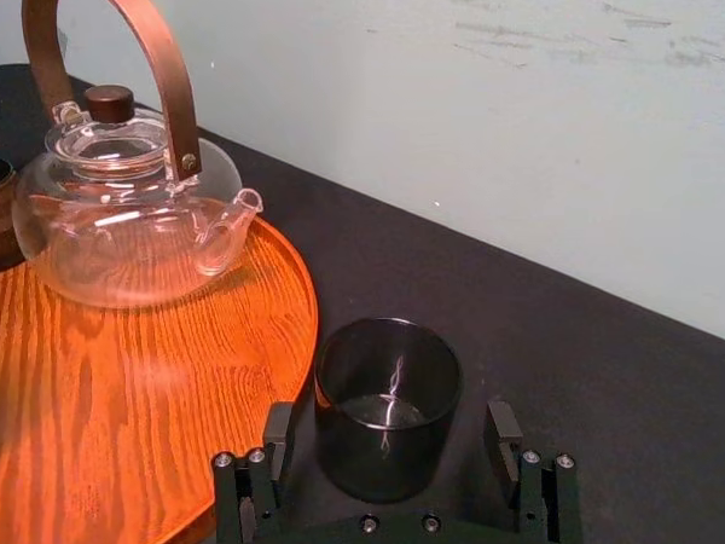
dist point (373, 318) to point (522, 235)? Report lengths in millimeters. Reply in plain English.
The vector from point (373, 318) to point (522, 235) has a length of 209 millimetres.
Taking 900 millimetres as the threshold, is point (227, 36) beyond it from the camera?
no
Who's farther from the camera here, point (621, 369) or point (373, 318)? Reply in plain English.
Comparing point (621, 369) with point (373, 318), the object at greater depth is point (621, 369).
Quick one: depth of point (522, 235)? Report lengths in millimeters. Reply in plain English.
Point (522, 235) appears at a camera distance of 392 millimetres.
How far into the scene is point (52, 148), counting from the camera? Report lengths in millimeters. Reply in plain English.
The distance from the camera to point (52, 148) is 281 millimetres.
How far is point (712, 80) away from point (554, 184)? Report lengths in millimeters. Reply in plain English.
Point (712, 80) and point (554, 184) sit about 113 millimetres from each other.
